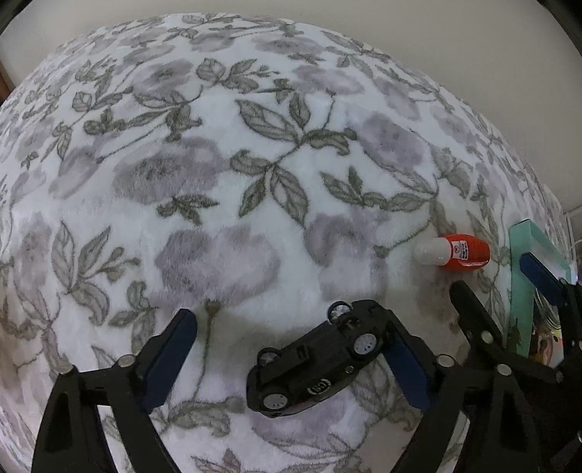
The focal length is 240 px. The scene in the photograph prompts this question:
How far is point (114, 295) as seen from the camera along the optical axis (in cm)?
10.6

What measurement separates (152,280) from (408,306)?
15.5 cm

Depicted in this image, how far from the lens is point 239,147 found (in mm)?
148

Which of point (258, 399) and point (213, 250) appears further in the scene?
point (213, 250)

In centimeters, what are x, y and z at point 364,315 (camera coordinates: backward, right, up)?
(-9.7, 3.2, -3.4)

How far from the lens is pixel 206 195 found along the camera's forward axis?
0.134 m

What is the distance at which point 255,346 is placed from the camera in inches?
4.48

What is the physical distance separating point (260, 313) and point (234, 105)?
0.488 ft

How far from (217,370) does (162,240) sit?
3.09 inches

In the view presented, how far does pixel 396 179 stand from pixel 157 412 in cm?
22.1

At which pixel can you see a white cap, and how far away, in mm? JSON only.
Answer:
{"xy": [432, 251], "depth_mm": 136}

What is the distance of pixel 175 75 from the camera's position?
164mm

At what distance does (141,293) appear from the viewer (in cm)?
11.0

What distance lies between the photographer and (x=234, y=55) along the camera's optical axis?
0.600ft

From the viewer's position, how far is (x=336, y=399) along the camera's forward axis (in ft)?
0.363

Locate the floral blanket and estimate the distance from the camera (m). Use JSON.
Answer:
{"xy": [215, 167], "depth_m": 0.140}

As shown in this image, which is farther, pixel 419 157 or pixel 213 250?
pixel 419 157

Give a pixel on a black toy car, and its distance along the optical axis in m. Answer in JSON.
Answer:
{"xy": [315, 361], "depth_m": 0.090}

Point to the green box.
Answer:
(520, 297)

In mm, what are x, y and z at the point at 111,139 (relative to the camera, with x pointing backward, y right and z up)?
(-135, -139, 78)

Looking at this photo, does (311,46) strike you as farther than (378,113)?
Yes
